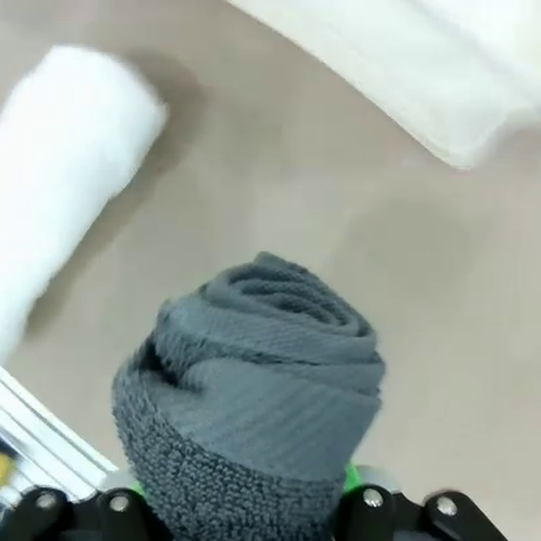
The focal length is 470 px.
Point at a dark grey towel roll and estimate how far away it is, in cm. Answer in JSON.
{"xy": [248, 399], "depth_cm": 10.1}
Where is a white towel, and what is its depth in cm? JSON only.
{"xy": [73, 133], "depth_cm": 22.0}
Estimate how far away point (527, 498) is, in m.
0.317
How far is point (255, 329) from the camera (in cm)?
10.7
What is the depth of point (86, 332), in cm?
31.6
